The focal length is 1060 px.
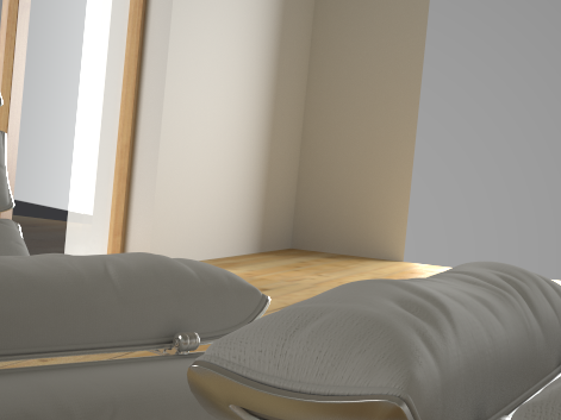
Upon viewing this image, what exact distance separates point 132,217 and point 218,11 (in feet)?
3.83

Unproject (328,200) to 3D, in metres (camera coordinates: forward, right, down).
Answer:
(6.70, 0.30, -0.06)

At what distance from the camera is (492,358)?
26.3 inches

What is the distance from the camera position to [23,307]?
38.3 inches

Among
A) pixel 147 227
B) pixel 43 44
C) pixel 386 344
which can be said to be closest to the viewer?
pixel 386 344

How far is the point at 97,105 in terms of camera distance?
449 centimetres

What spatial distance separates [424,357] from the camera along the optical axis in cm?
55

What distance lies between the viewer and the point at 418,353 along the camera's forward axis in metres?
0.55

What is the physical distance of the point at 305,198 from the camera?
675 cm

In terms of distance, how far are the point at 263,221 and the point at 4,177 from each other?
15.4ft

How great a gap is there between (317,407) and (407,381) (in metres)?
0.05

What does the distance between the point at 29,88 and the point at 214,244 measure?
177 centimetres

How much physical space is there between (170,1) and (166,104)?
0.46 metres

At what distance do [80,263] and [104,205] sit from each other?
363cm

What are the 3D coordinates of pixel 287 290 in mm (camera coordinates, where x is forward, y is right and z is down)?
(4385, 31, 336)

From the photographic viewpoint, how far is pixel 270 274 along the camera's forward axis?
5011mm

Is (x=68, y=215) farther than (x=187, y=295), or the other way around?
(x=68, y=215)

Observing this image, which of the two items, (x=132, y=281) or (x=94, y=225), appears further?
(x=94, y=225)

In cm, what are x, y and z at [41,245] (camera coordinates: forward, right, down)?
(418, -94, 14)

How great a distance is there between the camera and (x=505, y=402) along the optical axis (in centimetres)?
70

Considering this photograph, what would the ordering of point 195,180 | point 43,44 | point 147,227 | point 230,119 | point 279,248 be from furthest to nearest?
point 279,248
point 230,119
point 195,180
point 147,227
point 43,44

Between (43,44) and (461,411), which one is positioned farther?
(43,44)

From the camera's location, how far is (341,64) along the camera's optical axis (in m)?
6.67
